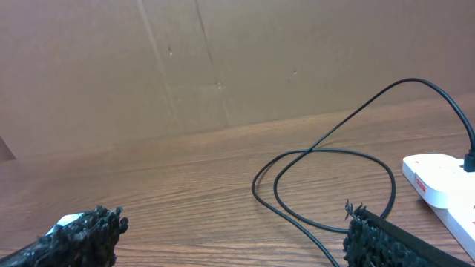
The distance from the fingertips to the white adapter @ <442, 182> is 30 cm.
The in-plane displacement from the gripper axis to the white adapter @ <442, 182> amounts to 24 cm to the right and 10 cm down.
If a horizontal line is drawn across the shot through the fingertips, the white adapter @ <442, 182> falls above it.
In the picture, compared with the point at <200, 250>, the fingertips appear higher.
